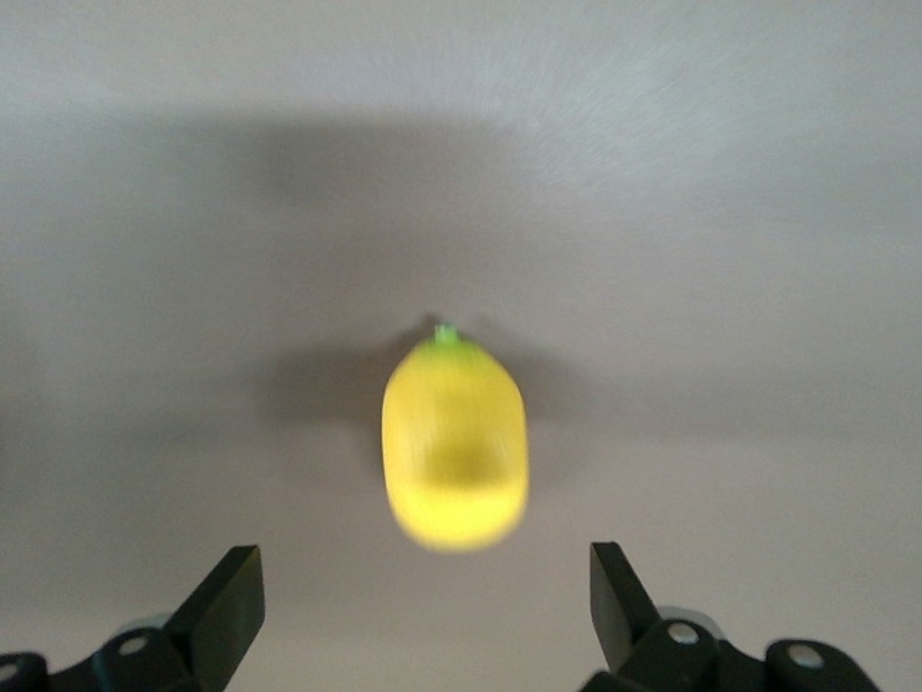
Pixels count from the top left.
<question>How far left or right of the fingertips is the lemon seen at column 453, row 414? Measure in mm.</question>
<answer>Looks like 7 mm to the right.</answer>
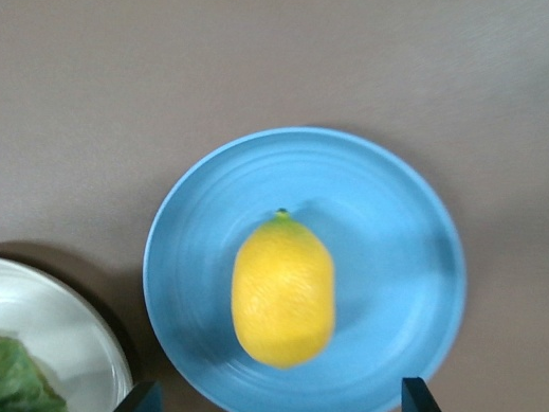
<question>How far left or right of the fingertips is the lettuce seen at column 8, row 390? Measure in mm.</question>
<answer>Looks like 190 mm to the left.</answer>
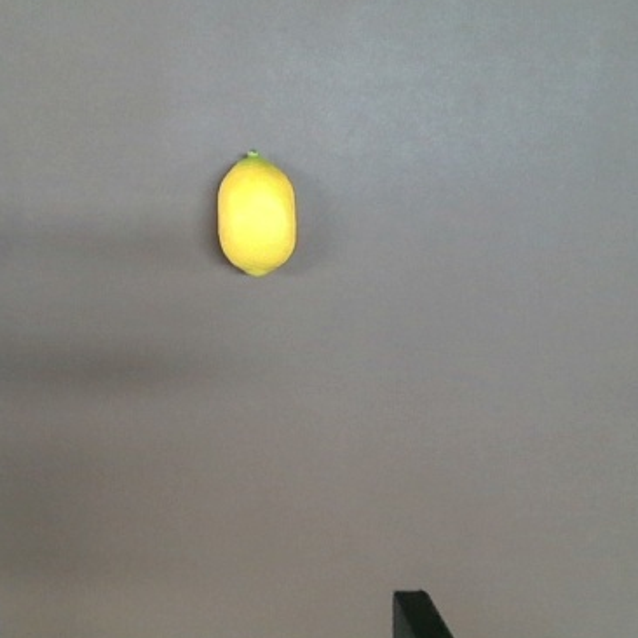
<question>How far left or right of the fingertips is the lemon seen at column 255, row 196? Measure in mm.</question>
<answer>Looks like 24 mm to the right.</answer>
